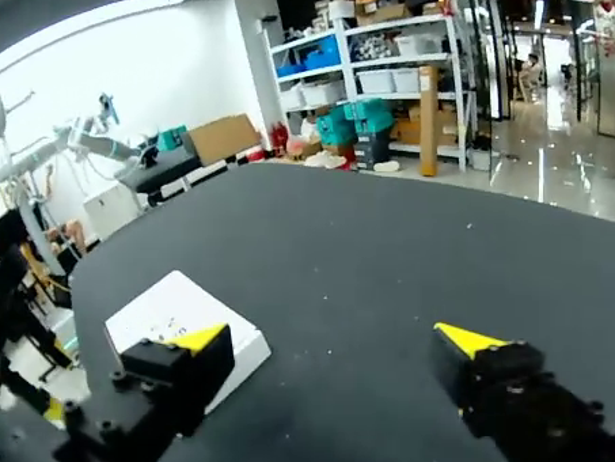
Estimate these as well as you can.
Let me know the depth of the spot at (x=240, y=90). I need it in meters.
around 3.44 m
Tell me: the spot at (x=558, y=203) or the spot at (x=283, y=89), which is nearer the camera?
the spot at (x=558, y=203)
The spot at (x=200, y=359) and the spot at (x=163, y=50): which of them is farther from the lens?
the spot at (x=163, y=50)
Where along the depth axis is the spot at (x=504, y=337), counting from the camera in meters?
around 0.22 m
